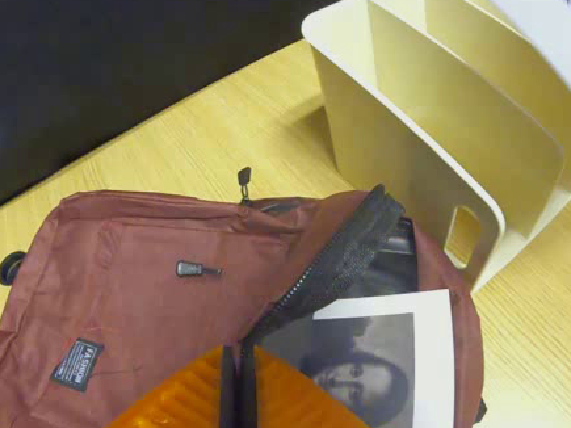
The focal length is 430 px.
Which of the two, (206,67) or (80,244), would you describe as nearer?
(80,244)

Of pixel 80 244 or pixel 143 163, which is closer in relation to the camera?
pixel 80 244

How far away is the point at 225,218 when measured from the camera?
1.283 feet

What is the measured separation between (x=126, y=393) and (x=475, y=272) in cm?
30.7

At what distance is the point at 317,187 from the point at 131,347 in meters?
0.267

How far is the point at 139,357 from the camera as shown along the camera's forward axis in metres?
0.318

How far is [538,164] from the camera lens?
11.60 inches

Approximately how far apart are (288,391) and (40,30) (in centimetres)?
45.5

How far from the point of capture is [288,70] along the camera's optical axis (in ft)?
1.907

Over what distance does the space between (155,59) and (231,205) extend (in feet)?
0.829

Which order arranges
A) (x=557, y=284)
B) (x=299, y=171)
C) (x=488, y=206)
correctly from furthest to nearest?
1. (x=299, y=171)
2. (x=557, y=284)
3. (x=488, y=206)

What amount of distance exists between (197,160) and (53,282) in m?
0.246

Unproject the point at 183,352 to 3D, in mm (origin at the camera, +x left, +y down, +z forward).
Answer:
(80, 130, 320)

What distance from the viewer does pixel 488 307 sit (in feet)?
1.143

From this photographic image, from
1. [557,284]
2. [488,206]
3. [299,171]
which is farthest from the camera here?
[299,171]

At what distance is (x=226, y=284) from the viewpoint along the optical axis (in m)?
0.355

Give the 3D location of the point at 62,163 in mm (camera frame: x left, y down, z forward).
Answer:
(316, -80, 534)

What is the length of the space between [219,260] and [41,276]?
0.603ft

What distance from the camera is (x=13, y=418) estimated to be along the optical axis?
0.268 meters

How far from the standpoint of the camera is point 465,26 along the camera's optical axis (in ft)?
1.210

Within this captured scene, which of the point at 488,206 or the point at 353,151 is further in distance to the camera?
the point at 353,151

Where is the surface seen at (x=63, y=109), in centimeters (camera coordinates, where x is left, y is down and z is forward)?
(27.8, -14.9, 46.2)

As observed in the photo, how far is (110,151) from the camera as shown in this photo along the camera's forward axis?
0.551 m
